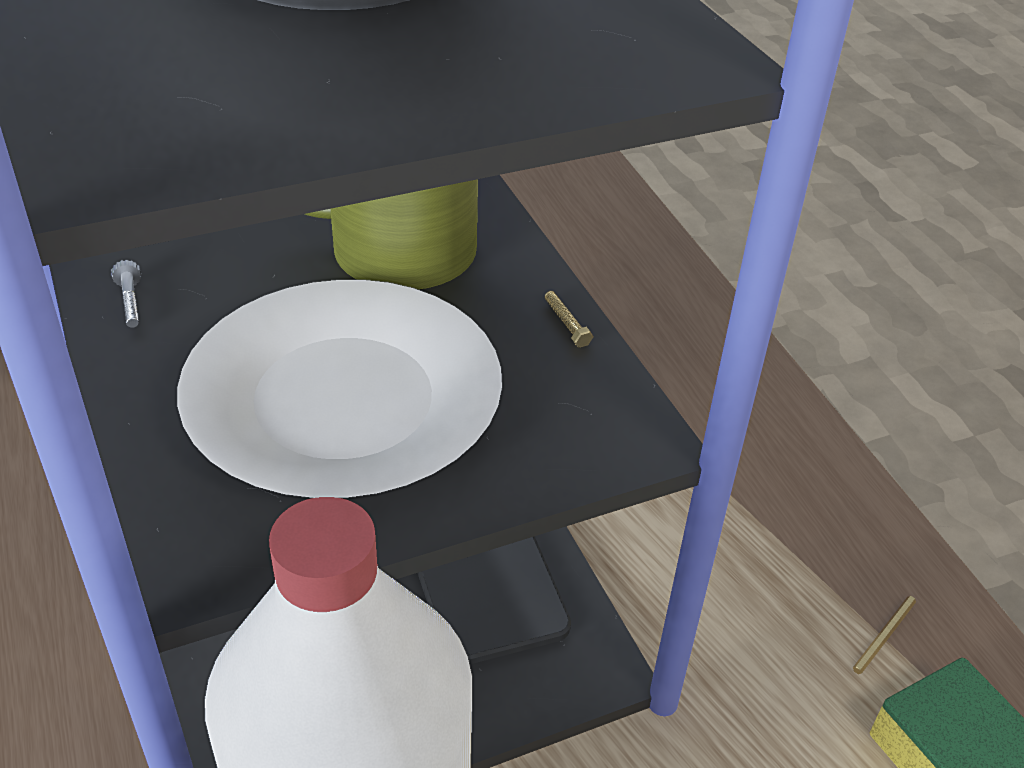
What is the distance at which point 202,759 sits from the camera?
0.597 metres

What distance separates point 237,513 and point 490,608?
0.739ft

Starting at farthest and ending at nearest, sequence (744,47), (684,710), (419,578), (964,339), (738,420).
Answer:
(964,339) > (419,578) > (684,710) > (738,420) > (744,47)

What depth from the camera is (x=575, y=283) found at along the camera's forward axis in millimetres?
605

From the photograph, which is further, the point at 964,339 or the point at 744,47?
the point at 964,339

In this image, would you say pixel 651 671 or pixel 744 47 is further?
pixel 651 671

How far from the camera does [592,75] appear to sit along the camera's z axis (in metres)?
0.385

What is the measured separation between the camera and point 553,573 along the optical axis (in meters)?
0.696

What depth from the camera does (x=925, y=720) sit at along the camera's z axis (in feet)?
1.978

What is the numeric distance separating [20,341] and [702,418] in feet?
1.871

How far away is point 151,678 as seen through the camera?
437 millimetres

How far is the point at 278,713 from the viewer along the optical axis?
342 millimetres

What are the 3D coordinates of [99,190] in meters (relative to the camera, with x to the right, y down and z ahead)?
(-0.117, -0.055, 0.324)

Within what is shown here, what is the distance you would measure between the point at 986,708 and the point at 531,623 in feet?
0.820

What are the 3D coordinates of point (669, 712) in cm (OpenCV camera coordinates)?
(8.8, 18.3, 63.6)

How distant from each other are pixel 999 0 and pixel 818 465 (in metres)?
2.629

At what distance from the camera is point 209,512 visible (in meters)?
0.480

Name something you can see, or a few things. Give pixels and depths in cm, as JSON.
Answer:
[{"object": "plate", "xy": [339, 388], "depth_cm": 53.3}]
